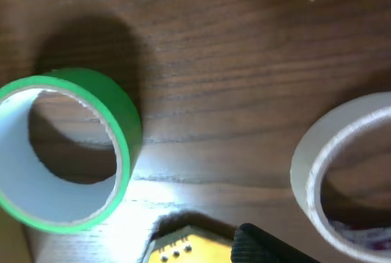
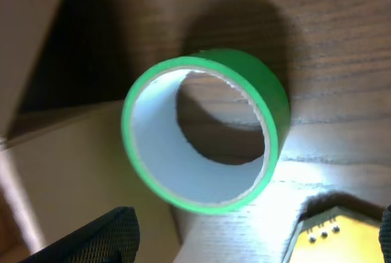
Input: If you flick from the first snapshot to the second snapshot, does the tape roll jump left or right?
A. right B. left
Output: A
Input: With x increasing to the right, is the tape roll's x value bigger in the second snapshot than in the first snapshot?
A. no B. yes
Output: B
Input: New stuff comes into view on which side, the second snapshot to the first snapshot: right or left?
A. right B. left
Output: A
